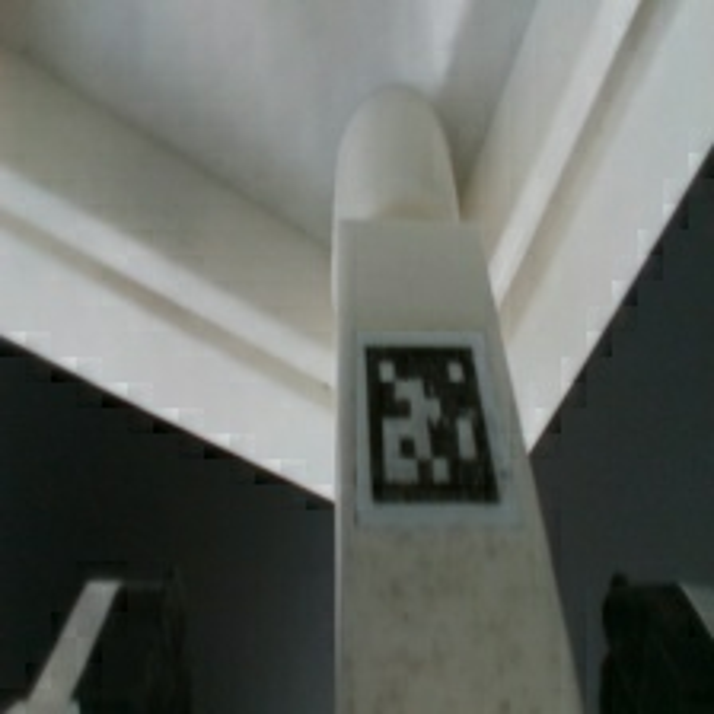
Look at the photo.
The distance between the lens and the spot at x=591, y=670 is 25.4cm.
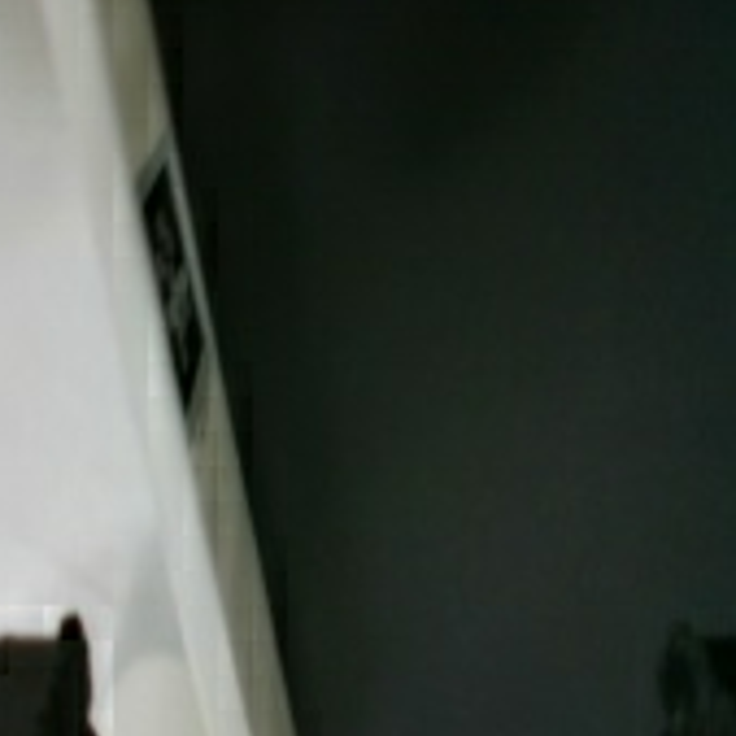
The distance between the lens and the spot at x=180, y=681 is 14.3cm.
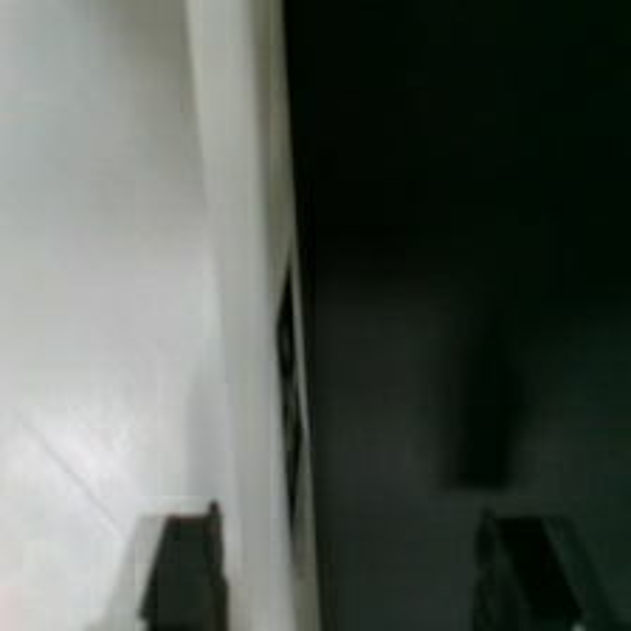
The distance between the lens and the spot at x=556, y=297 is 8.3cm.
